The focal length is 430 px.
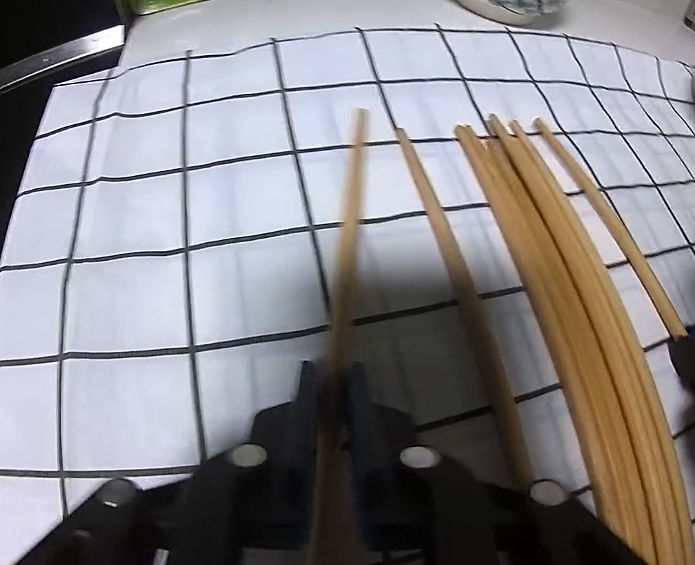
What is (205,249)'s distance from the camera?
148 millimetres

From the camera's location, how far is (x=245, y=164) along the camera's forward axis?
166mm

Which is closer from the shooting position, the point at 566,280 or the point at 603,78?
the point at 566,280

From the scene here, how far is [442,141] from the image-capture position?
7.19 inches

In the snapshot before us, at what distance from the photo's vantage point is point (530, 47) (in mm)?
213

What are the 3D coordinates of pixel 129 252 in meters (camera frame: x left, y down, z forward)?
(0.081, -0.011, 0.143)

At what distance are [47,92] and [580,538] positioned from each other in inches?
12.80

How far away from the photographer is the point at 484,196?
16.8 cm

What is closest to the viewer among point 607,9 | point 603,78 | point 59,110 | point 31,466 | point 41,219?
point 31,466

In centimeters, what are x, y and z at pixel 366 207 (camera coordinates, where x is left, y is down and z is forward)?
(-0.7, -2.9, 16.1)

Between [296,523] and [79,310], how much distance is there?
11.0 centimetres

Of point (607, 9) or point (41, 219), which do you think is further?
point (607, 9)

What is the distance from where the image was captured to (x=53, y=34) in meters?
0.20

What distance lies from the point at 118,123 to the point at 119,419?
0.14m

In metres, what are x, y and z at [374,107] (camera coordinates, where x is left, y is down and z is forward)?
(-0.013, -0.082, 0.186)

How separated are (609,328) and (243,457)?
0.453 feet

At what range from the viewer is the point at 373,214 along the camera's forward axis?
16.0 centimetres

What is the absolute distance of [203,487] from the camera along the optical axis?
0.07 m

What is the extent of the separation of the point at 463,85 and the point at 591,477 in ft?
0.62

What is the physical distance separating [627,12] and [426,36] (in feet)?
1.12

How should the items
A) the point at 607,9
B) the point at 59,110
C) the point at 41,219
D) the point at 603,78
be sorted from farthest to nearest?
the point at 607,9
the point at 603,78
the point at 59,110
the point at 41,219

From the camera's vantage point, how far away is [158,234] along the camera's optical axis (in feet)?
0.49

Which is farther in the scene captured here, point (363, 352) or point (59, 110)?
point (59, 110)
